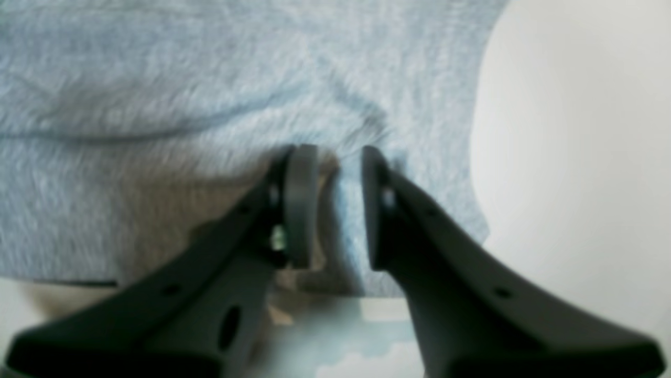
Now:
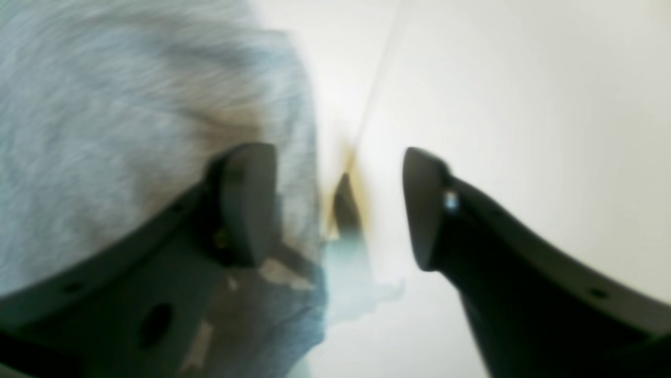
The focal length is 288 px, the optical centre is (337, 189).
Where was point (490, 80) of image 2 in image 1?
out of view
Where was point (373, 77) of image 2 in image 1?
out of view
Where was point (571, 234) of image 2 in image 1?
out of view
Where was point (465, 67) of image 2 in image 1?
out of view
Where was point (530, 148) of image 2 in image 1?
out of view
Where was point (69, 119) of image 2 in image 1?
out of view
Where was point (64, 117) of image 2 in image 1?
out of view
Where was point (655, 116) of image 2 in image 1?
out of view
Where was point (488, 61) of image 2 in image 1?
out of view
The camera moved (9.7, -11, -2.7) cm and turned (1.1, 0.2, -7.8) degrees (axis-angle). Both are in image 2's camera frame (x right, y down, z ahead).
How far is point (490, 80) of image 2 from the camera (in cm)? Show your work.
In image 1: out of view, so can't triangulate
Depth ≈ 21.2 cm
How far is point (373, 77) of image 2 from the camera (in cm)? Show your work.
In image 1: out of view, so can't triangulate
Depth ≈ 19.5 cm
